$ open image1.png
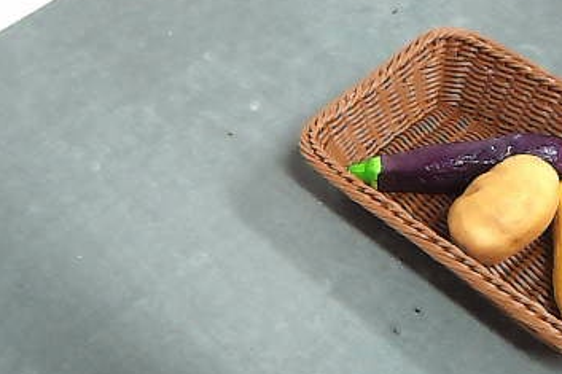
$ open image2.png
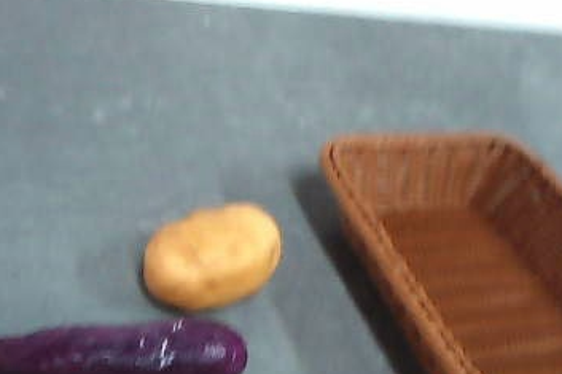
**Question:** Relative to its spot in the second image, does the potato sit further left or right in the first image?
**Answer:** Right.

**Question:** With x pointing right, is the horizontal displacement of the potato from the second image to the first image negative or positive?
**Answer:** Positive.

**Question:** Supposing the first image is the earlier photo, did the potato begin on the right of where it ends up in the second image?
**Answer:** Yes.

